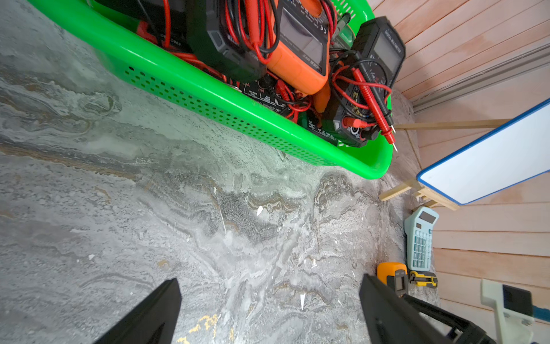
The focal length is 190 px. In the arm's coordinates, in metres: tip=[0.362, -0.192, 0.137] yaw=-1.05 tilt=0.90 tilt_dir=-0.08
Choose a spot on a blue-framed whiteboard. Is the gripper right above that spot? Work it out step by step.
Blue-framed whiteboard: pixel (484, 159)
Where the gripper would land: (198, 255)
Error right in the picture ~ 0.419 m
Error up in the picture ~ 0.128 m
Picture right, in the arm's axes = (cos(yaw), sin(yaw)) = (cos(-1.05), sin(-1.05)) = (0.498, -0.867)
Picture up, in the arm's axes = (-sin(yaw), cos(yaw)) = (0.867, 0.498)
Move = error right * picture right + error up * picture up = 0.419 * (0.498, -0.867) + 0.128 * (0.867, 0.498) = (0.320, -0.300) m
New position = tip + move = (0.362, -0.192) + (0.320, -0.300) = (0.682, -0.492) m
Distance to move = sqrt(0.320**2 + (-0.300)**2) = 0.439 m
Lined up (within 0.02 m)? 0.439 >= 0.02, so no
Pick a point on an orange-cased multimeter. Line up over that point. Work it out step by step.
Orange-cased multimeter: pixel (298, 62)
Where the gripper would land: (198, 255)
Error right in the picture ~ 0.047 m
Error up in the picture ~ 0.162 m
Picture right, in the arm's axes = (cos(yaw), sin(yaw)) = (cos(-1.05), sin(-1.05)) = (0.498, -0.867)
Picture up, in the arm's axes = (-sin(yaw), cos(yaw)) = (0.867, 0.498)
Move = error right * picture right + error up * picture up = 0.047 * (0.498, -0.867) + 0.162 * (0.867, 0.498) = (0.164, 0.040) m
New position = tip + move = (0.362, -0.192) + (0.164, 0.040) = (0.526, -0.152) m
Distance to move = sqrt(0.164**2 + 0.040**2) = 0.169 m
Already lined up (within 0.02 m)? 0.169 >= 0.02, so no
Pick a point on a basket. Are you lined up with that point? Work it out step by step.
Basket: pixel (147, 67)
Where the gripper would land: (198, 255)
Error right in the picture ~ -0.063 m
Error up in the picture ~ 0.107 m
Picture right, in the arm's axes = (cos(yaw), sin(yaw)) = (cos(-1.05), sin(-1.05)) = (0.498, -0.867)
Picture up, in the arm's axes = (-sin(yaw), cos(yaw)) = (0.867, 0.498)
Move = error right * picture right + error up * picture up = -0.063 * (0.498, -0.867) + 0.107 * (0.867, 0.498) = (0.061, 0.108) m
New position = tip + move = (0.362, -0.192) + (0.061, 0.108) = (0.423, -0.084) m
Distance to move = sqrt(0.061**2 + 0.108**2) = 0.124 m
Lined up (within 0.02 m)? 0.124 >= 0.02, so no
